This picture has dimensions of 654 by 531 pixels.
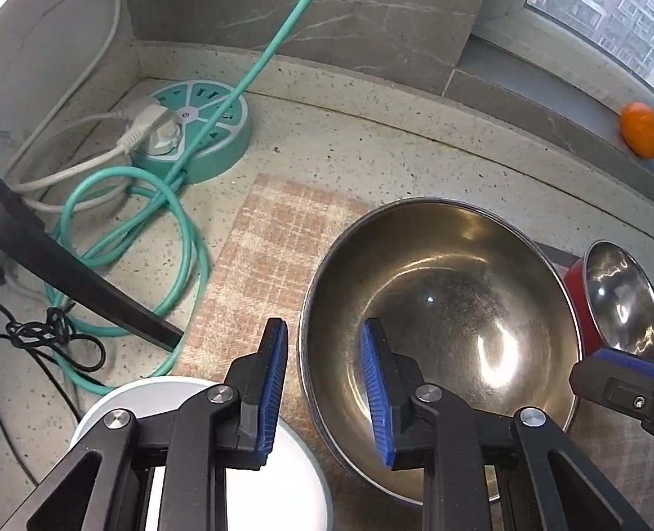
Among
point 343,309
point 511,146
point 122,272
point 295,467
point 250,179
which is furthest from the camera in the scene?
point 511,146

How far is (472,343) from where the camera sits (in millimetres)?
177

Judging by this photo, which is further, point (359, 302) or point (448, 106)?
point (448, 106)

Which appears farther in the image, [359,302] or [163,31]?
[163,31]

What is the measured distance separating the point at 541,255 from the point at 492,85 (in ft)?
0.693

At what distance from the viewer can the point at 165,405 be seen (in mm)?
120

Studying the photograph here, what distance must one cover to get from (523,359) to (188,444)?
0.171m

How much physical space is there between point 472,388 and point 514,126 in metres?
0.281

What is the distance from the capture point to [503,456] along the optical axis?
65 millimetres

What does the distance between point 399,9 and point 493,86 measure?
0.120m

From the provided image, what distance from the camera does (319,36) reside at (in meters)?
0.276

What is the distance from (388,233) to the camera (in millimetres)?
167

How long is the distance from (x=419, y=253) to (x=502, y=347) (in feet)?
0.238

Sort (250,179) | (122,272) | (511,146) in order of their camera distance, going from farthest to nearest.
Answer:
(511,146) > (250,179) > (122,272)

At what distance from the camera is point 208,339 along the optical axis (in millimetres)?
183

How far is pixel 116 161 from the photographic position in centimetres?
20.1

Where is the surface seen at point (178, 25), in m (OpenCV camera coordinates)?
(-0.159, -0.252, 0.278)

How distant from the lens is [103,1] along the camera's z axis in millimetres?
212

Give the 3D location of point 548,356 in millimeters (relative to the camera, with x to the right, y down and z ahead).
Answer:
(119, 52, 156)

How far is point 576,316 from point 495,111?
0.243 m

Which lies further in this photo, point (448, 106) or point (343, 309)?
point (448, 106)

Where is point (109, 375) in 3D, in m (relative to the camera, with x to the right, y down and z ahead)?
(-0.146, 0.077, 0.193)

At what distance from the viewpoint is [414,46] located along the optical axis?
0.265 meters
